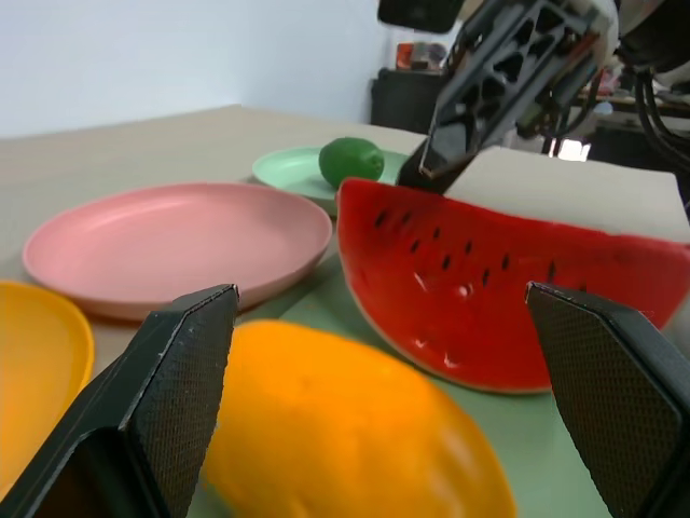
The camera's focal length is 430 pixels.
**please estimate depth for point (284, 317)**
about 0.244 metres

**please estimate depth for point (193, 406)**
about 0.074 metres

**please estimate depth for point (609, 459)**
about 0.071 metres

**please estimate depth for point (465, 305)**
about 0.192 metres

